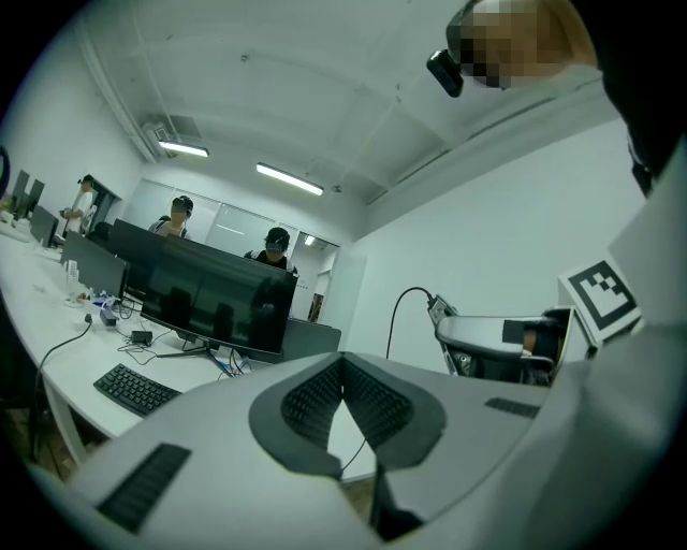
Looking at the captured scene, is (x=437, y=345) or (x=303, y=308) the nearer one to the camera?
(x=437, y=345)

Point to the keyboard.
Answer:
[133,388]

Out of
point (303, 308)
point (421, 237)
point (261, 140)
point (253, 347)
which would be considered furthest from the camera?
point (303, 308)

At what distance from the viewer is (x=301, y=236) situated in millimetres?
3465

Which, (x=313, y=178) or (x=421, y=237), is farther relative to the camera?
(x=313, y=178)

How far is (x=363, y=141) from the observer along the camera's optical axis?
213.7cm

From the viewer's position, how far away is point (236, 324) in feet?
1.822

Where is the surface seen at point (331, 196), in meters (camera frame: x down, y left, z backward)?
(-1.497, 0.228, -2.932)

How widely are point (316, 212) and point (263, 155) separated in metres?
1.695

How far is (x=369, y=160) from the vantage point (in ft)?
8.155

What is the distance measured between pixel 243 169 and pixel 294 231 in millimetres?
1741

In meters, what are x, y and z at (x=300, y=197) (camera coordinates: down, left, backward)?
(-1.594, 0.891, -3.119)

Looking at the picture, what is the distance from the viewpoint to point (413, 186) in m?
2.401

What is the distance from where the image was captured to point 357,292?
2.586m

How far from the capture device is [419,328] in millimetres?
1372

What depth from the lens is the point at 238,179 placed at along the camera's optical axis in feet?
8.679

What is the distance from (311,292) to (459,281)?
10.076 feet

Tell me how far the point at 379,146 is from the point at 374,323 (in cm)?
267.7
